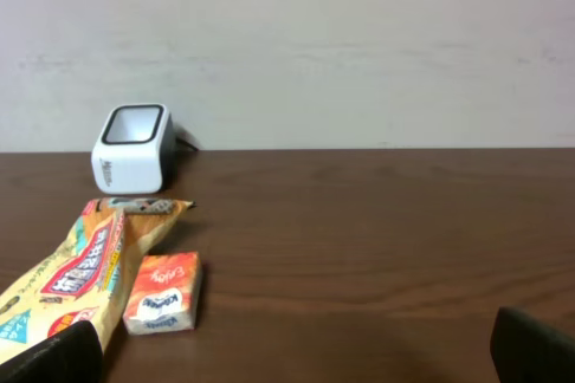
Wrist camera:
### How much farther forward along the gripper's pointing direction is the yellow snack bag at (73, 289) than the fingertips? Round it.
around 0.18 metres

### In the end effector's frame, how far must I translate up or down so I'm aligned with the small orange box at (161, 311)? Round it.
down by 0.12 metres

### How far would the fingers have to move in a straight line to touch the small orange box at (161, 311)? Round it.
around 0.22 metres

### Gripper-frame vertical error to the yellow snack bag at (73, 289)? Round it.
down by 0.11 metres

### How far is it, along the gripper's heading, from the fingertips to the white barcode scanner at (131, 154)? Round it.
around 0.39 metres

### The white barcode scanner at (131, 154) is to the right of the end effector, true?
nope

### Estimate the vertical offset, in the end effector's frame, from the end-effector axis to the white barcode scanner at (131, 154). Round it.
down by 0.06 metres

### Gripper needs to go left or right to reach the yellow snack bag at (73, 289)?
left

